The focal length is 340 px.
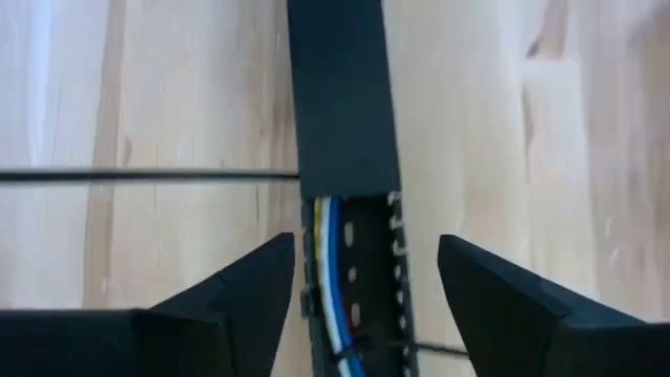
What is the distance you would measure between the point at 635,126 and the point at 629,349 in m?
0.26

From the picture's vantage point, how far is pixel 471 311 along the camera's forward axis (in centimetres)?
8.6

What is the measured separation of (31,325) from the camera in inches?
1.42

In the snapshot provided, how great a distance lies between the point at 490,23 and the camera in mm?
235

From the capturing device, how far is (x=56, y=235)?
20.5 centimetres

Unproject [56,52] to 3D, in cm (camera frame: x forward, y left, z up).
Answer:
(22.0, 18.5, 9.2)

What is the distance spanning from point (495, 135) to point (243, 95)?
17.0 cm

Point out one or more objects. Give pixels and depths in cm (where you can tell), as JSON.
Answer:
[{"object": "cables", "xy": [327, 273]}, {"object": "thin straight dark strip", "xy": [147, 174], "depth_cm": 21.1}]

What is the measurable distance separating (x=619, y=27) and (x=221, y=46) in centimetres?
27.9

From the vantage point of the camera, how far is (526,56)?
0.23 meters

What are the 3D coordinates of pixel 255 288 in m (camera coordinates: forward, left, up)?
(0.069, 0.017, -0.020)

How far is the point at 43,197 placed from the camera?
8.21 inches

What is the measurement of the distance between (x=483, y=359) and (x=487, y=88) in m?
0.20

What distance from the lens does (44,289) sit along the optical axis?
0.652 ft

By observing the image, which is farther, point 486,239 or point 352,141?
point 486,239

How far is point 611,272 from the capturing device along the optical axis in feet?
0.72
